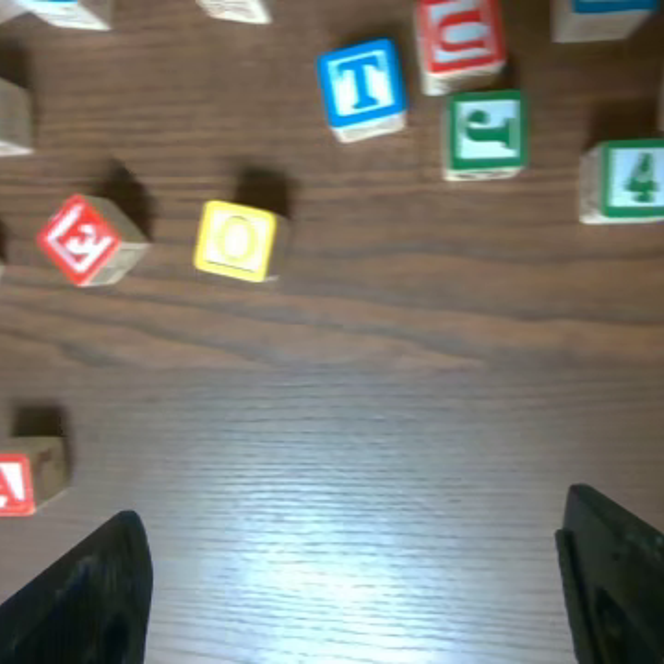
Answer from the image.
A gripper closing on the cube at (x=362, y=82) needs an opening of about 3 centimetres.
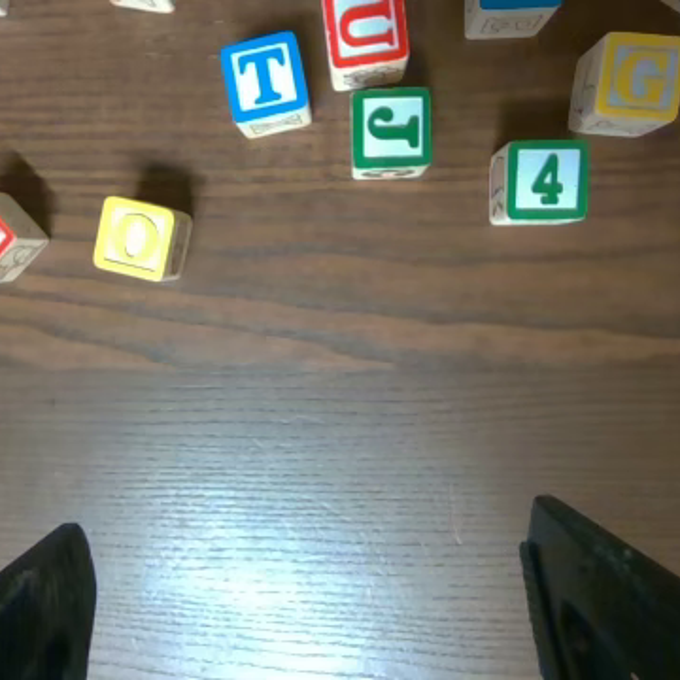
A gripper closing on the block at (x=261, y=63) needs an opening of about 3 centimetres.
